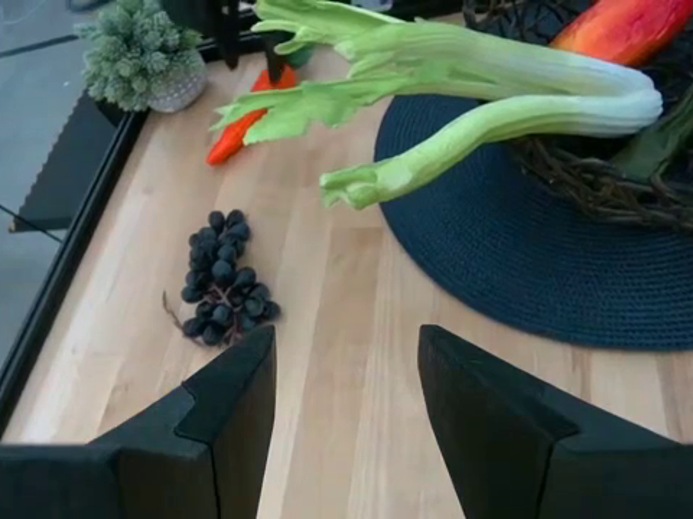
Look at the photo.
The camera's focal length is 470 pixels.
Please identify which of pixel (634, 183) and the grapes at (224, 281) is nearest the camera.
Pixel (634, 183).
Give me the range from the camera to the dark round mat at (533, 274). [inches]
14.1 in.
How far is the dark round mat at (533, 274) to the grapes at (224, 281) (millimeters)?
244 mm.
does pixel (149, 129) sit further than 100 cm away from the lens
No.
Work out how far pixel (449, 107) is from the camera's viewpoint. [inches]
18.1 in.
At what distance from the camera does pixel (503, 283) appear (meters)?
0.361 m.
